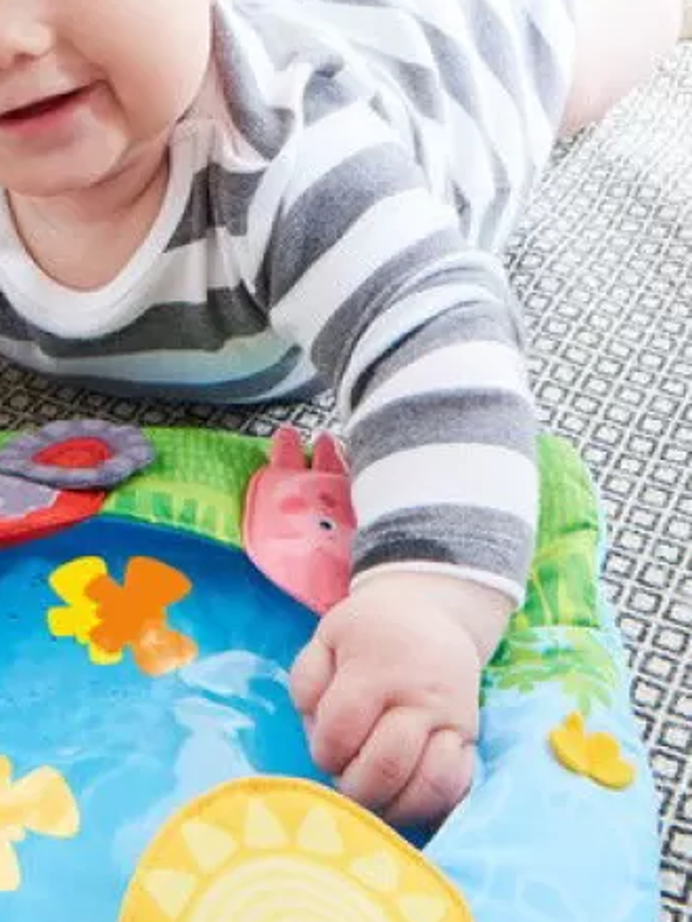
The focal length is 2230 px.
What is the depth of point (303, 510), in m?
0.858
